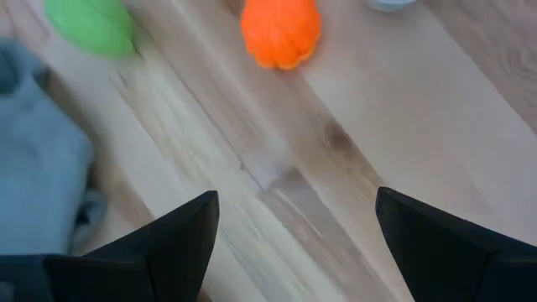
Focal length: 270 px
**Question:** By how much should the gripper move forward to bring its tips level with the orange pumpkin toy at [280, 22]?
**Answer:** approx. 8.2cm

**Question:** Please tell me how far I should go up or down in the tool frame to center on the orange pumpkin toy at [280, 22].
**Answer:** 7.4cm up

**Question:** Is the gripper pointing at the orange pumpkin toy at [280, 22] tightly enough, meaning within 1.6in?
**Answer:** no

